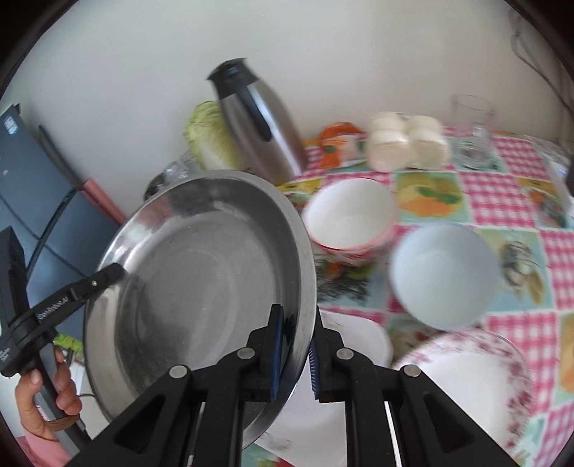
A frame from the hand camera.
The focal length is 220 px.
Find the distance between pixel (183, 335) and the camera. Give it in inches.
Somewhere near 5.9 inches.

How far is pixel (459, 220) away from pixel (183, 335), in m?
0.340 metres

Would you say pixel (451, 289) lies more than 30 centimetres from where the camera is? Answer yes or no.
no

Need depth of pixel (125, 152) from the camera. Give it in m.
About 0.732 metres.

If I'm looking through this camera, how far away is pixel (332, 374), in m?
It's roughly 0.070 metres from the lens.

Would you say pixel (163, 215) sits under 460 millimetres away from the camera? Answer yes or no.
yes

